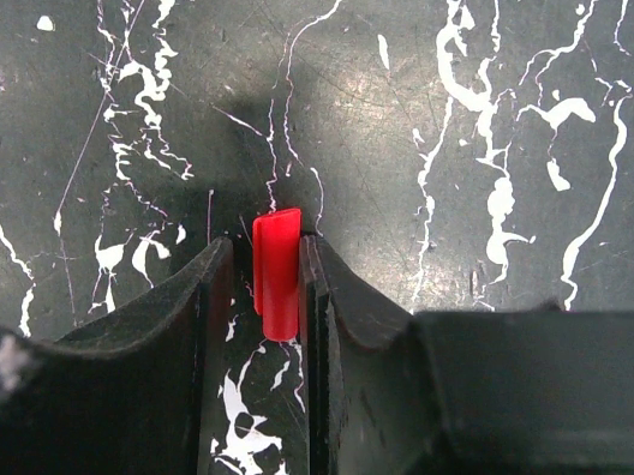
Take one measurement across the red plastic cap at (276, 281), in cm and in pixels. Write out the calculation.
Actual size ≈ 4.2 cm
Edges: (276, 211), (276, 341)
Size in pixels = 341 - 211 = 130 px
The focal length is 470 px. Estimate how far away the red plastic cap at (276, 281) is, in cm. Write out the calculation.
Depth = focal length · actual size / size in pixels = 470 · 4.2 / 130 = 15.2 cm
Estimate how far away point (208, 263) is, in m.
0.113
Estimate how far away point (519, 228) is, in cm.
15.4
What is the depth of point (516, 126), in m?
0.148
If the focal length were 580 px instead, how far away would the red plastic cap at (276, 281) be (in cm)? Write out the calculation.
Depth = focal length · actual size / size in pixels = 580 · 4.2 / 130 = 18.7 cm
